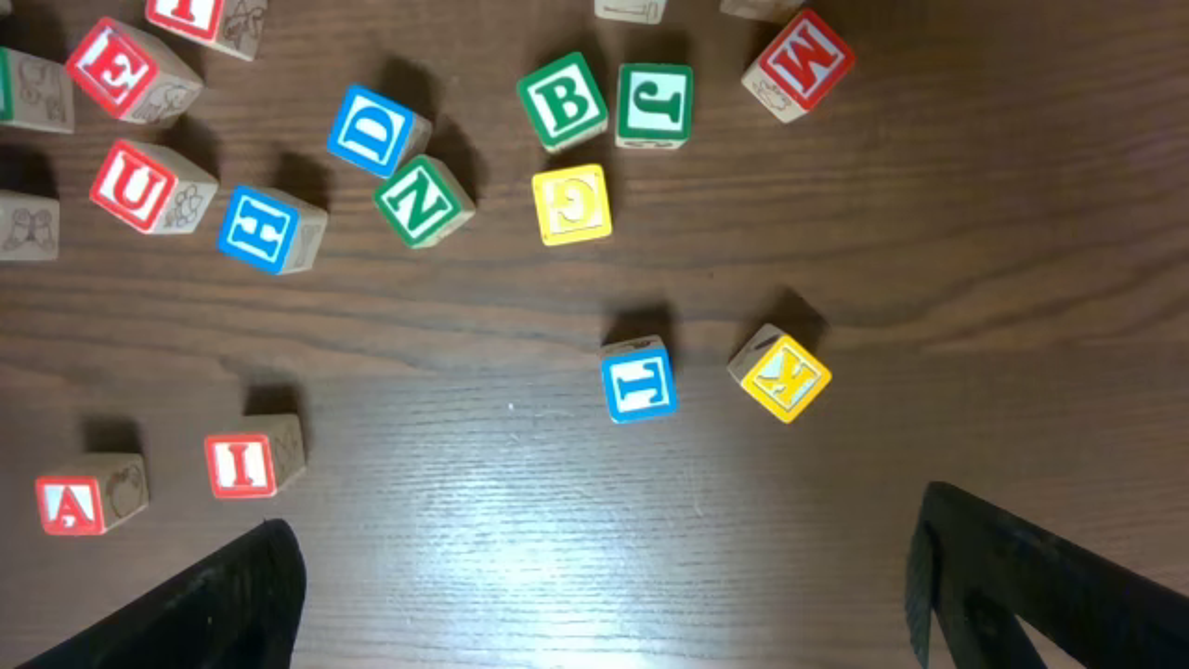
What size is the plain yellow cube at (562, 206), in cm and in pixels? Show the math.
Physical size ≈ 3.1 cm
Opposite edges: (537, 211), (608, 199)
Size in pixels = √((608 − 537)² + (211 − 199)²) = 72 px
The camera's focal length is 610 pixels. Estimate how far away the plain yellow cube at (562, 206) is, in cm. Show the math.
Depth = focal length × physical size ÷ size in pixels = 610 × 3.1 ÷ 72 = 26.3 cm
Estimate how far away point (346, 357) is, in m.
0.30
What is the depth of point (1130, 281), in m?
0.29
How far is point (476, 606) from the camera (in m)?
0.32
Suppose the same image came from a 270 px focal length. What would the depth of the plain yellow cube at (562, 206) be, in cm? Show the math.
Depth = focal length × physical size ÷ size in pixels = 270 × 3.1 ÷ 72 = 11.6 cm
